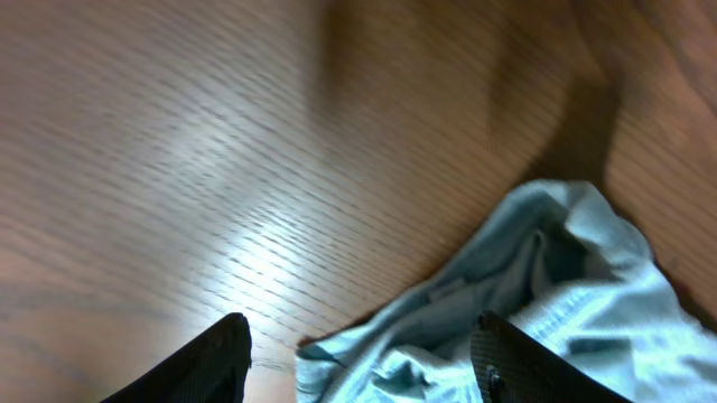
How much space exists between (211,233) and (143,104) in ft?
0.179

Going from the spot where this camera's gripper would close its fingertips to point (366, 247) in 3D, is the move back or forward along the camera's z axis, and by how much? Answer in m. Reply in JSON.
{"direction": "forward", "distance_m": 0.063}

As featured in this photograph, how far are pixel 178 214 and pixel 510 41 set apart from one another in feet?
0.457

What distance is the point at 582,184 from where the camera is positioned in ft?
0.474

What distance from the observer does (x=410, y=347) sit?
17.0 cm

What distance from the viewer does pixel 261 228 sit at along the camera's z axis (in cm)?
15.1

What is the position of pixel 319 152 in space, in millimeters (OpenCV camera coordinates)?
(-16, -19, 137)

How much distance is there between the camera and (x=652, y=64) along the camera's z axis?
0.129 m

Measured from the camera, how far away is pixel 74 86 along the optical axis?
121 mm

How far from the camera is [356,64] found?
12.4 cm

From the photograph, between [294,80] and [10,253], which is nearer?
[294,80]

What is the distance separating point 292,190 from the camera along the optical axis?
144 mm

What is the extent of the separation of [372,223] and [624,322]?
12.0cm

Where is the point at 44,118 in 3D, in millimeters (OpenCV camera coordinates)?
(-111, -29, 125)

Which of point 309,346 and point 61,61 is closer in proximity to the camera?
point 61,61

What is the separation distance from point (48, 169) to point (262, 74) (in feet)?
0.291

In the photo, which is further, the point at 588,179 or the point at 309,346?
the point at 309,346

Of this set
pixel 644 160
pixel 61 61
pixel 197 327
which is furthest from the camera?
pixel 197 327

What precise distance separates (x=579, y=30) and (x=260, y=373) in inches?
8.14

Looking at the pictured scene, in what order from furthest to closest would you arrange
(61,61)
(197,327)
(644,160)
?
(197,327) → (644,160) → (61,61)

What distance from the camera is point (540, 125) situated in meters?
0.137

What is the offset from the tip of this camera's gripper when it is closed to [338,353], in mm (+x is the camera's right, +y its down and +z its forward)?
(-11, 43, 90)

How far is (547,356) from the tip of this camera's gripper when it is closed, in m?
0.045

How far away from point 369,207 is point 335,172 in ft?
0.067

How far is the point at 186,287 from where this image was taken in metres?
0.162

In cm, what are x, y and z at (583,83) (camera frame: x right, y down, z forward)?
(8.0, -4.3, 13.1)

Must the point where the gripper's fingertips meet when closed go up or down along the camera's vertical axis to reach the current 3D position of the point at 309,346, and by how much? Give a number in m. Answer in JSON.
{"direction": "down", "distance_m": 0.039}
